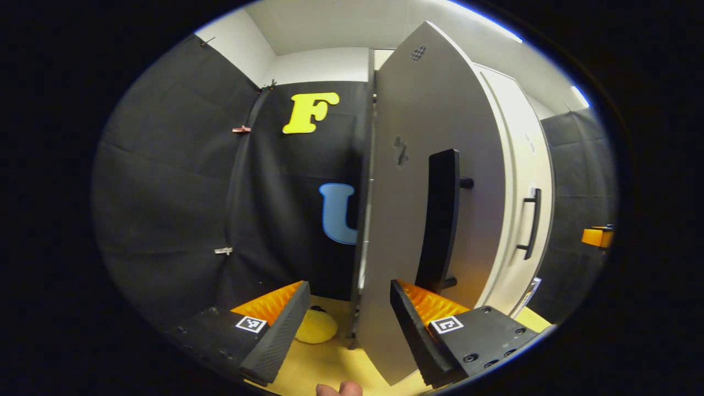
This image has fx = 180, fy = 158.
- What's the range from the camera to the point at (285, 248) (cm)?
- 83.4 cm
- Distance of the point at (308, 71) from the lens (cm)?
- 88.1 cm
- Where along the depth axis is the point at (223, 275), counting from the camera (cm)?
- 65.2 cm
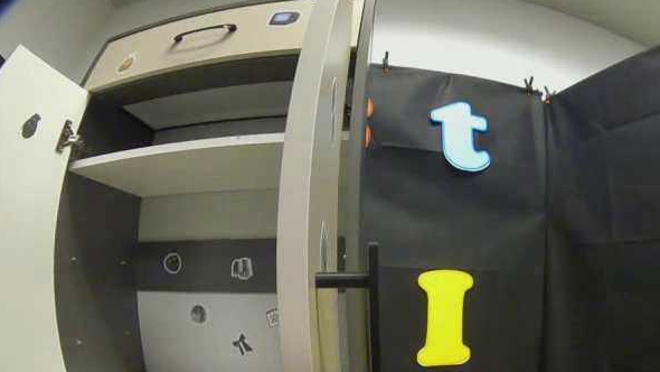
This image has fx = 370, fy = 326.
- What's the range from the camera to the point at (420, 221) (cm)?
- 102.6 cm
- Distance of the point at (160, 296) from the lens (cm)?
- 73.1 cm
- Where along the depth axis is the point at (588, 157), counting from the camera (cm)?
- 90.8 cm
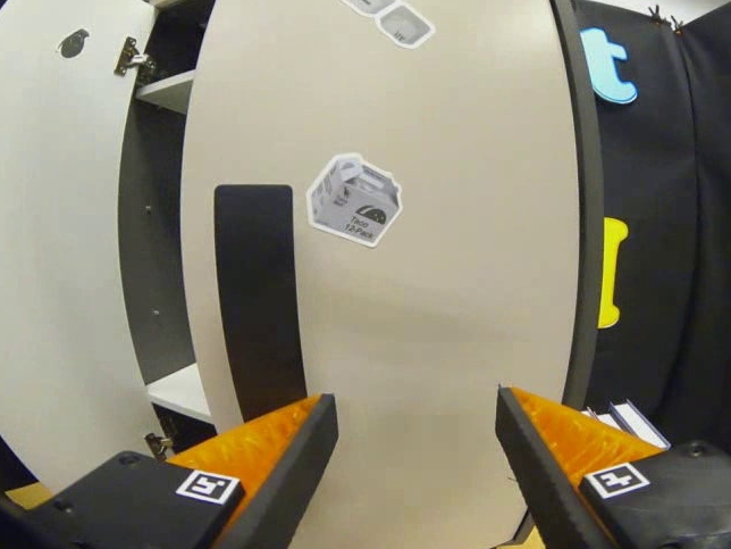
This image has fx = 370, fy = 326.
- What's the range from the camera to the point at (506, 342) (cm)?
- 25.7 cm
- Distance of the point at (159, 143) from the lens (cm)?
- 42.6 cm
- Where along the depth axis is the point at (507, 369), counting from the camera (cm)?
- 26.1 cm
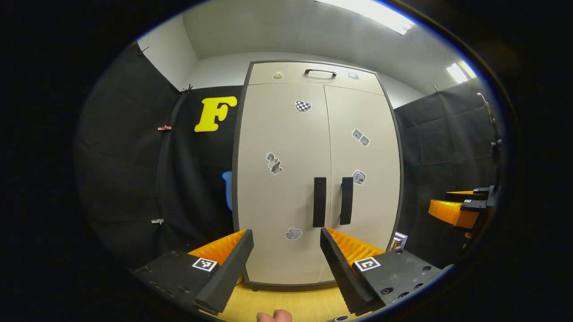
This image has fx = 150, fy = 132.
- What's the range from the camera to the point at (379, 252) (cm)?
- 7.2 cm
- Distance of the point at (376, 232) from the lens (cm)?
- 33.2 cm
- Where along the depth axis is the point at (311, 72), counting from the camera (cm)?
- 43.2 cm
